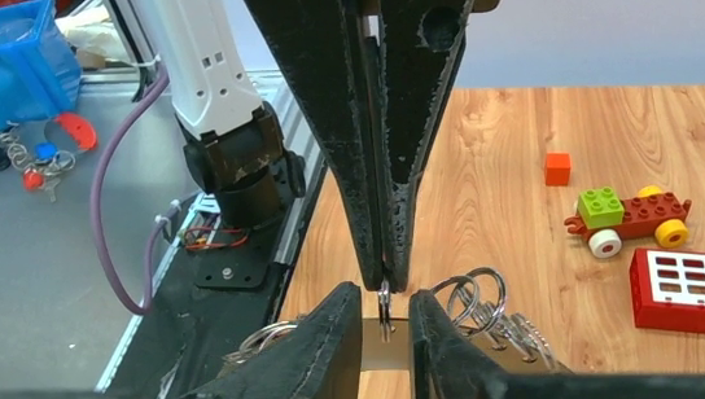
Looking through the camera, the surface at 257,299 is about 0.532 m away.
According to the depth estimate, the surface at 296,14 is 0.105 m from the camera.
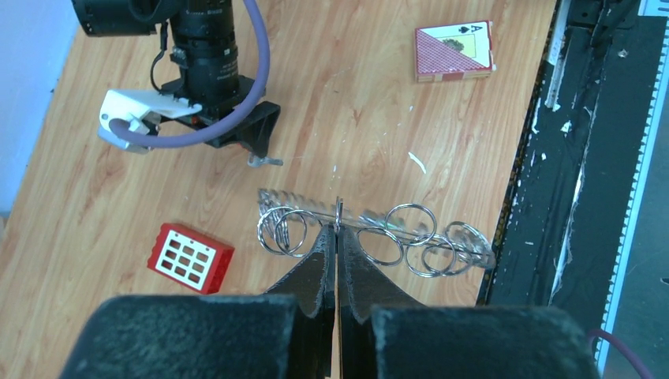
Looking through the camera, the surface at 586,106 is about 0.402 m away.
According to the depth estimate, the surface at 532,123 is 0.414 m from the camera.
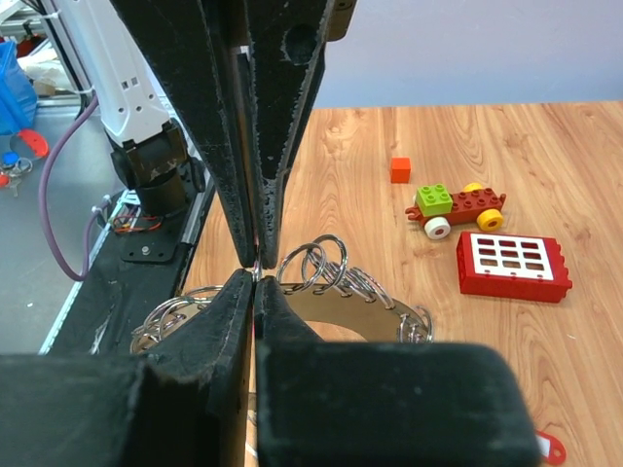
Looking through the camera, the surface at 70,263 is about 0.515 m away.
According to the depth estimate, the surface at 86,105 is 0.779 m from the camera.
